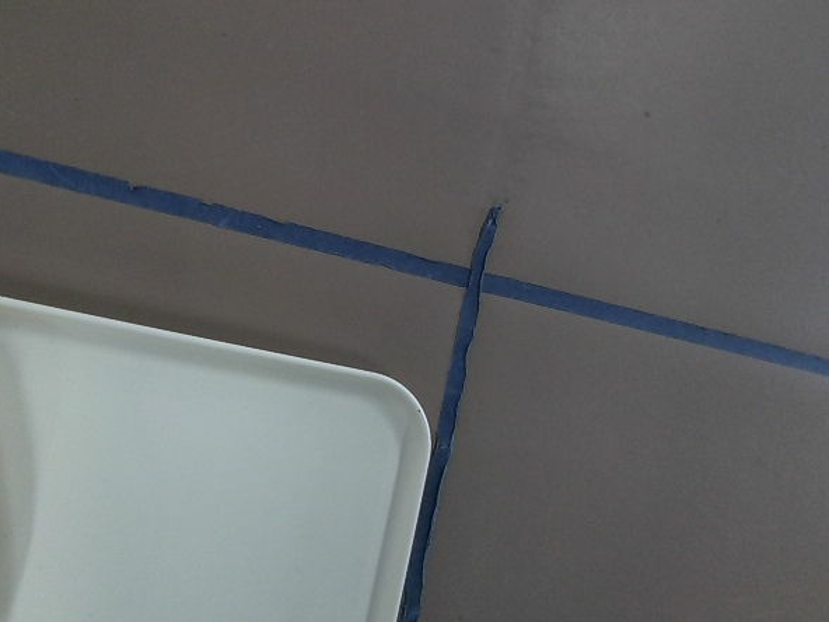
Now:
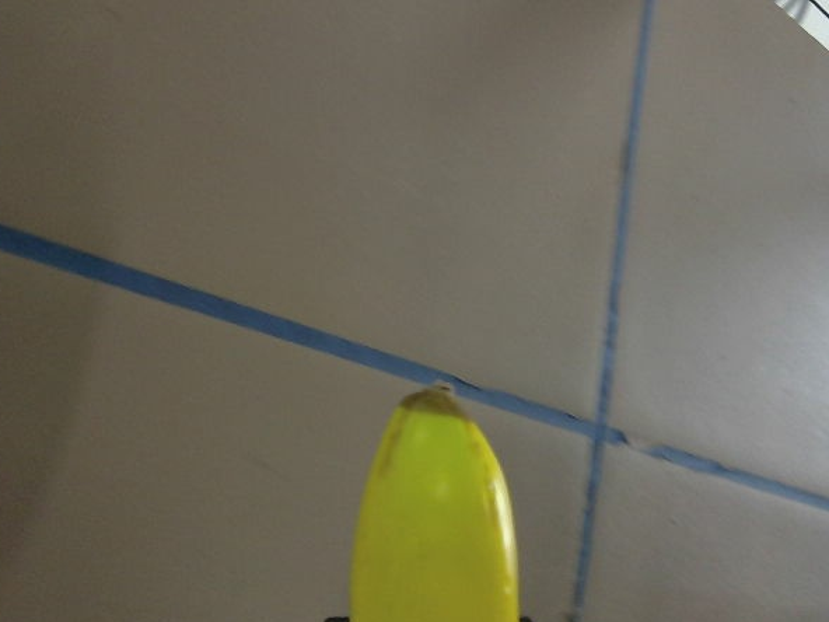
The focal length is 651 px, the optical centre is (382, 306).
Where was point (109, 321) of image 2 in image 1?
[733, 416]
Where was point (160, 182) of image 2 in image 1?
[750, 299]
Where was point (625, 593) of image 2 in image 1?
out of view
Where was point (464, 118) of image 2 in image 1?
out of view
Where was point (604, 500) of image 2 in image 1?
out of view
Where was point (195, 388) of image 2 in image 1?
[789, 462]
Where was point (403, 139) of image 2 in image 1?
out of view
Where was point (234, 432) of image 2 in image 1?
[817, 495]
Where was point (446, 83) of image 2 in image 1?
out of view
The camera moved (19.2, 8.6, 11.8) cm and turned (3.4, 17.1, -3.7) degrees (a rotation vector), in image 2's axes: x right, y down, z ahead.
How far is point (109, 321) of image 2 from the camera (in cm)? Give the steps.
Same point in image 1: (733, 416)
Lens distortion: small
Without the rotation = (733, 416) rotated by (-3.4, -17.1, 3.7) degrees = (506, 458)
Disparity in x = 506 − 109 = 397 px
Pixels from centre = 506 − 382 = 124 px
Depth = (focal length × move right − pixels from centre × move ahead) ÷ disparity = (651 × 19.2 − 124 × 11.8) ÷ 397 = (12499.2 − 1463.2) ÷ 397 = 11036 ÷ 397 = 27.8 cm
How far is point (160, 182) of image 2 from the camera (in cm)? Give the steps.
Same point in image 1: (750, 299)
Lens distortion: small
Without the rotation = (750, 299) rotated by (-3.4, -17.1, 3.7) degrees = (524, 352)
Disparity in x = 524 − 160 = 364 px
Pixels from centre = 524 − 382 = 142 px
Depth = (focal length × move right − pixels from centre × move ahead) ÷ disparity = (651 × 19.2 − 142 × 11.8) ÷ 364 = (12499.2 − 1675.6) ÷ 364 = 10823.6 ÷ 364 = 29.7 cm
